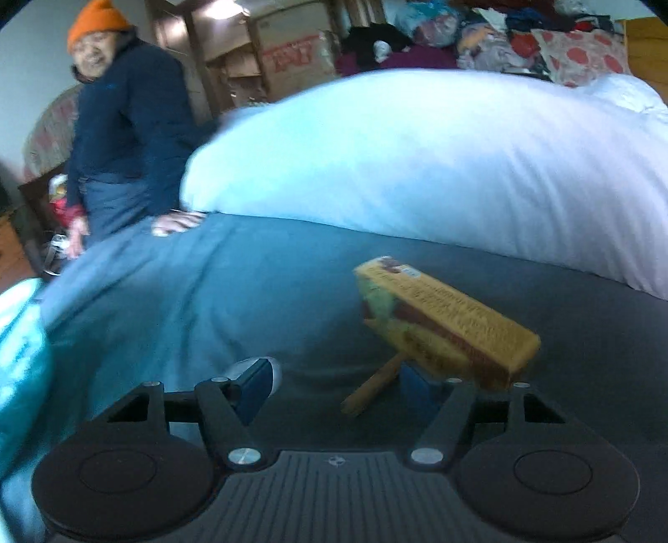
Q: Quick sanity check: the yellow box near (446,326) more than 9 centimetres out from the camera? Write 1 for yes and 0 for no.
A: 1
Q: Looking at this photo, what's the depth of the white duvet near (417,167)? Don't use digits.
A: Thirty-one centimetres.
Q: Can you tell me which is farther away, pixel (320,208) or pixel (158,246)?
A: Pixel (158,246).
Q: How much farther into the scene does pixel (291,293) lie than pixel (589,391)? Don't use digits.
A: Eighteen centimetres.
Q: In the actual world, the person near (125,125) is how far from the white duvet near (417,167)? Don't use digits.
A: Eighty-three centimetres.
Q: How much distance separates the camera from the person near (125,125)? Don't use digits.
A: Sixty-five centimetres.
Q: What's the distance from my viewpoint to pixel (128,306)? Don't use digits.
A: Thirty-seven centimetres.
